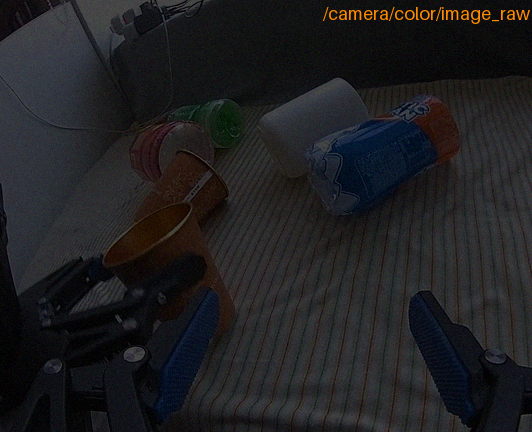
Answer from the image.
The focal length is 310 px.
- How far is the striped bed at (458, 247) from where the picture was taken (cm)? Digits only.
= 18.3
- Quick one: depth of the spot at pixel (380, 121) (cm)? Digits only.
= 21.6
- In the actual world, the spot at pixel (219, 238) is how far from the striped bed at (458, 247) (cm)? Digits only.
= 20.7
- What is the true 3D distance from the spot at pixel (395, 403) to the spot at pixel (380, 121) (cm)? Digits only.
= 19.7
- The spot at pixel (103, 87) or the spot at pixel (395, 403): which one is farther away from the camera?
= spot at pixel (103, 87)
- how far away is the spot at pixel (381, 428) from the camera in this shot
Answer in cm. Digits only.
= 12.9
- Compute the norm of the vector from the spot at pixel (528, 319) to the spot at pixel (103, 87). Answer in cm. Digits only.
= 84.7
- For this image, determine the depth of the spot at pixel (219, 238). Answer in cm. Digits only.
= 28.9
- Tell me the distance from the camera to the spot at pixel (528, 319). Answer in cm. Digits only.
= 12.5
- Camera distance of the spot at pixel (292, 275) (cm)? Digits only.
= 22.6
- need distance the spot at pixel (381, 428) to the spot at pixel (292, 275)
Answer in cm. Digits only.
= 12.7
